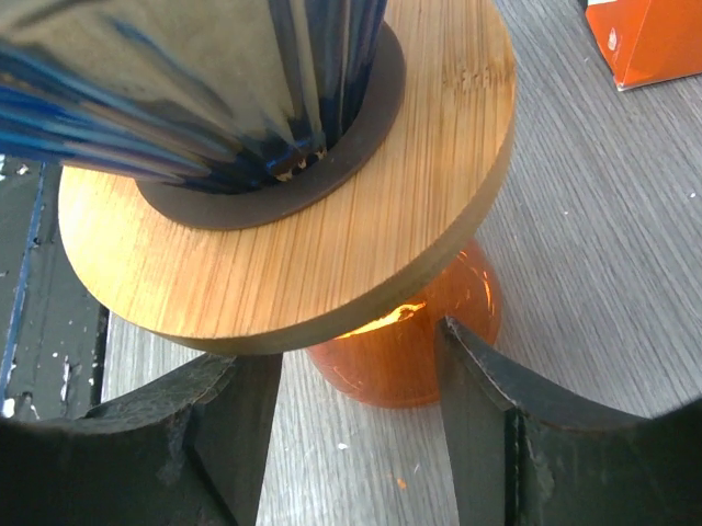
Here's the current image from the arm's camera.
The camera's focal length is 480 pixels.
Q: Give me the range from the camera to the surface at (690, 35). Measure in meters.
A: approx. 0.208m
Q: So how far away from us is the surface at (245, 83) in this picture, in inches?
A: approx. 2.5in
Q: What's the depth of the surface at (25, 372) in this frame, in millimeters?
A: approx. 273mm
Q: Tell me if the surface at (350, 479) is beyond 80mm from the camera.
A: yes
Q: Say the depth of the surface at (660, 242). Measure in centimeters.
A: approx. 20.1cm
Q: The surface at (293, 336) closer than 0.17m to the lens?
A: yes
